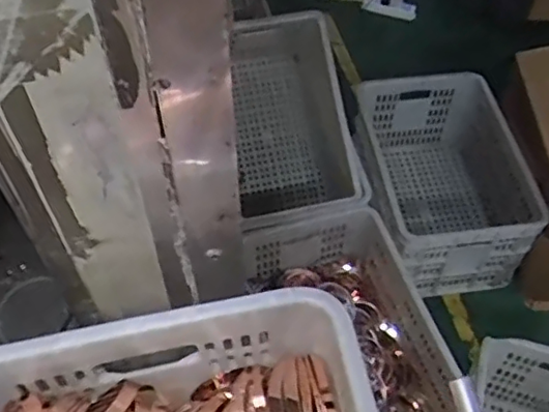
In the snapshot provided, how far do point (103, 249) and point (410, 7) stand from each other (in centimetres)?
176.2

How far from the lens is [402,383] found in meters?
1.428

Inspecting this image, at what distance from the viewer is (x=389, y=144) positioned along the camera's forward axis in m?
1.837

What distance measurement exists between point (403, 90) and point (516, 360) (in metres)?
0.764

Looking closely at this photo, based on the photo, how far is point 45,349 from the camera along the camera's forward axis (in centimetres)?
51.8

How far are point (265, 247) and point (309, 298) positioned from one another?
936 millimetres

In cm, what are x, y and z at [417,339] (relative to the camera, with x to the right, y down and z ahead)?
(30.7, 28.5, 134.0)

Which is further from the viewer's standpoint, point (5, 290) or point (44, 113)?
point (5, 290)

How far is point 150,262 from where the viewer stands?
60.3cm

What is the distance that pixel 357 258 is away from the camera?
1546mm

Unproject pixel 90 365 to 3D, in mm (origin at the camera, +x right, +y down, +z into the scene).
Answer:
(-157, 136, 541)

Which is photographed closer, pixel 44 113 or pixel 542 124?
pixel 44 113

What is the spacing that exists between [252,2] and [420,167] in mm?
713

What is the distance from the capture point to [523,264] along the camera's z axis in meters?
1.563

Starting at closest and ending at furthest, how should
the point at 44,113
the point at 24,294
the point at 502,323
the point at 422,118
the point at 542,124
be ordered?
the point at 44,113
the point at 24,294
the point at 542,124
the point at 502,323
the point at 422,118

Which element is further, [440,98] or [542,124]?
[440,98]

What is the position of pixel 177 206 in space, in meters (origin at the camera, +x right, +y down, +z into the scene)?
(-0.081, 0.001, 0.534)

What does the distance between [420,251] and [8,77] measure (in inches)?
46.13

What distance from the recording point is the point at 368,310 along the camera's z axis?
144.7 cm

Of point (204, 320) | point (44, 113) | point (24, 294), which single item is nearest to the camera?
point (44, 113)

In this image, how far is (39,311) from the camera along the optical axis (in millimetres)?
859

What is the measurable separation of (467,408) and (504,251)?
3.931 feet

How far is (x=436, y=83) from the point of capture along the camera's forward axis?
167.0cm
